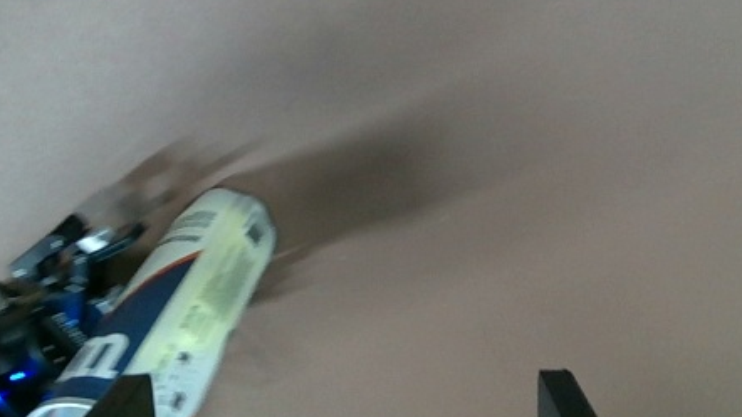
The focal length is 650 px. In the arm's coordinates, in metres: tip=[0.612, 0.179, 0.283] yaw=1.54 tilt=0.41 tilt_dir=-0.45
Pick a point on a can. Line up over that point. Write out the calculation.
Can: at (178, 310)
Where the gripper would land: (445, 29)
Offset right in the picture ~ -0.140 m
Offset up in the picture ~ -0.131 m
Picture right, in the arm's axes = (cos(yaw), sin(yaw)) = (cos(1.54), sin(1.54)) = (0.031, 1.000)
Picture up, in the arm's axes = (-sin(yaw), cos(yaw)) = (-1.000, 0.031)
Move = offset right * picture right + offset up * picture up = -0.140 * (0.031, 1.000) + (-0.131) * (-1.000, 0.031) = (0.127, -0.144) m
New position = tip + move = (0.612, 0.179) + (0.127, -0.144) = (0.739, 0.035) m
Length of the move = sqrt(0.127**2 + (-0.144)**2) = 0.192 m
Lined up already (within 0.02 m)? 0.192 >= 0.02, so no
